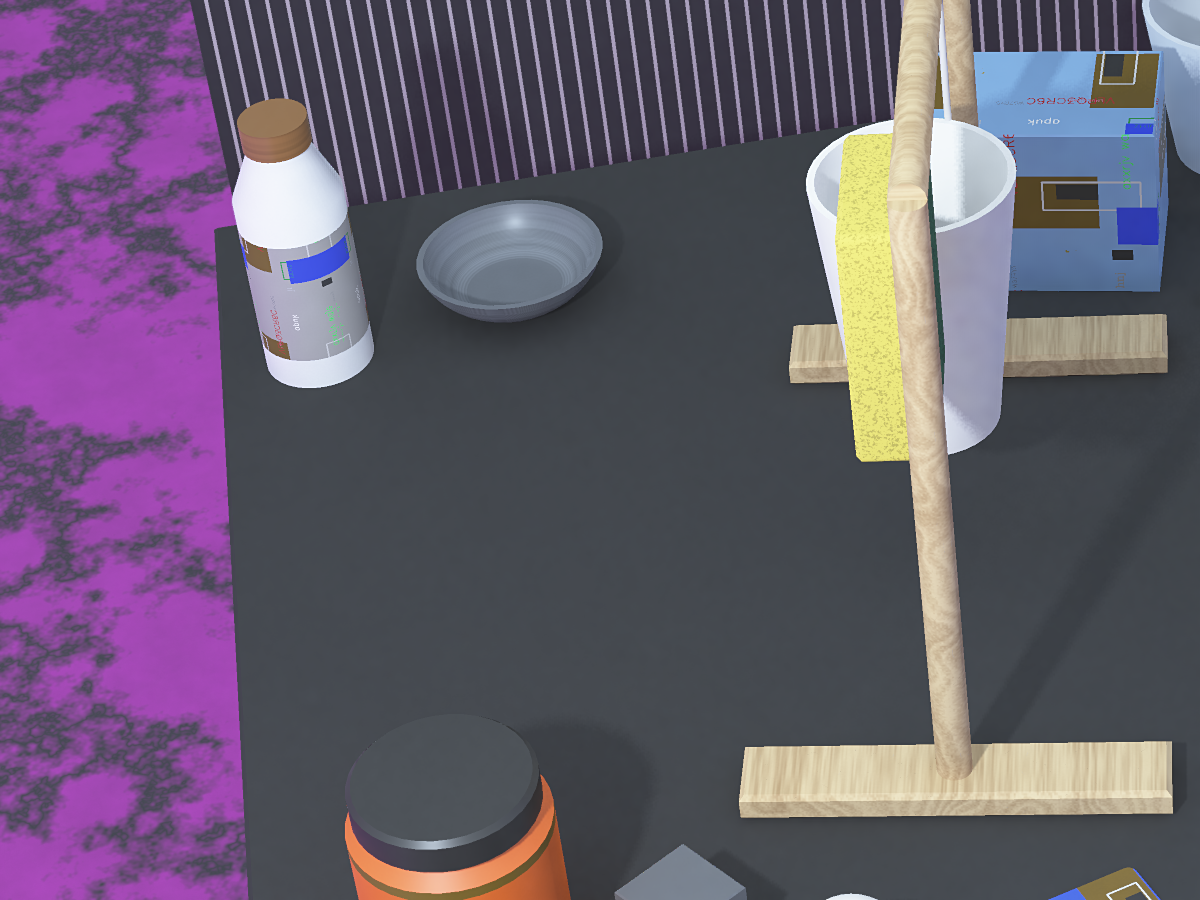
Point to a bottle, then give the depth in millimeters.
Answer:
(299, 251), 1626 millimeters

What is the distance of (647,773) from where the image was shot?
1450 millimetres

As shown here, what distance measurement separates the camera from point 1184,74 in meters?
1.676

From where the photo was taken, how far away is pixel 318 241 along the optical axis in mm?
1627

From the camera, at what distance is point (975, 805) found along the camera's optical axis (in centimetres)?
140.5

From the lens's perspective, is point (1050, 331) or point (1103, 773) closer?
point (1103, 773)

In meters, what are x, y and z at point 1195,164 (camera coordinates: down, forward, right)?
(-0.129, 1.716, 0.269)

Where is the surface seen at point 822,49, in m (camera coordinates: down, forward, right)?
(-0.217, 2.061, 0.121)

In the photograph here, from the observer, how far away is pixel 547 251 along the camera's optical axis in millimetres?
1721

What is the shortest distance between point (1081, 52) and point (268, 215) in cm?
36.1

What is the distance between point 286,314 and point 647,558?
210 millimetres

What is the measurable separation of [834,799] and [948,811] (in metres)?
0.042

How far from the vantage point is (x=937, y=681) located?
138.1 centimetres

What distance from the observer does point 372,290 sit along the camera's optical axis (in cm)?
172.4

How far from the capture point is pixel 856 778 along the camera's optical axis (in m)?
1.417

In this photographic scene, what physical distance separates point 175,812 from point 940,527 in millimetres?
1497

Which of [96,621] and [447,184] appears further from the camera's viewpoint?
[96,621]

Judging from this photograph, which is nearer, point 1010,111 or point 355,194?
point 1010,111
